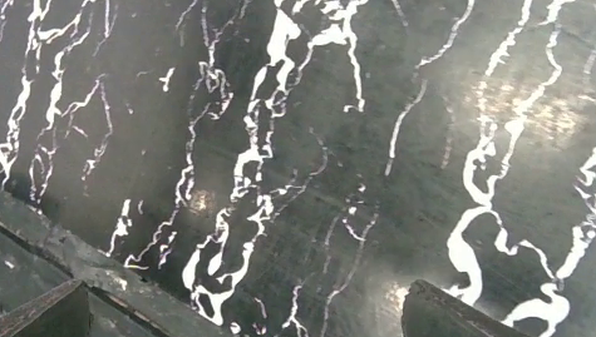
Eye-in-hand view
In the real scene, pixel column 517, row 100 and pixel column 311, row 274 are separated by 143 mm, point to point.
The actual distance between pixel column 340, row 162 and pixel column 326, row 127 is close to 22 mm.
The z-distance from the camera to pixel column 311, row 274 is 318 mm.
Pixel column 340, row 162 is at a depth of 316 mm.
Measured point to point, pixel column 517, row 75 and pixel column 446, row 46 are 39 mm apart.
Measured from the camera, pixel column 446, row 46 is 299 mm away.
The camera sees pixel column 326, row 127 at a depth of 321 mm.
